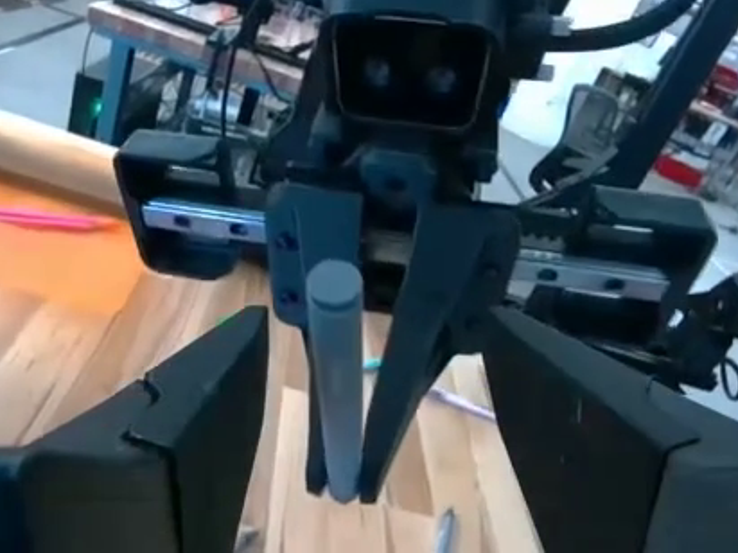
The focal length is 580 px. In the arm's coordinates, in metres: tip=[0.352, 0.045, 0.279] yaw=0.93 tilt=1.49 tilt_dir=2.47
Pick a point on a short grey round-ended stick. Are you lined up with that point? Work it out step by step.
Short grey round-ended stick: pixel (333, 277)
Spot straight below the gripper: (350, 420)
Gap right in the picture ≈ -0.015 m
Gap up in the picture ≈ -0.006 m, after correcting for the viewing angle (in raw pixels, the point is above the landing spot)
Picture right, in the arm's axes = (cos(yaw), sin(yaw)) = (cos(0.93), sin(0.93)) = (0.598, 0.802)
Picture up, in the arm's axes = (-sin(yaw), cos(yaw)) = (-0.802, 0.598)
Move = gap right * picture right + gap up * picture up = -0.015 * (0.598, 0.802) + (-0.006) * (-0.802, 0.598) = (-0.004, -0.016) m
Target = tip + move = (0.352, 0.045) + (-0.004, -0.016) = (0.348, 0.029) m
Distance to move = sqrt((-0.004)^2 + (-0.016)^2) = 0.016 m
Lined up (within 0.02 m)? 0.016 < 0.02, so yes
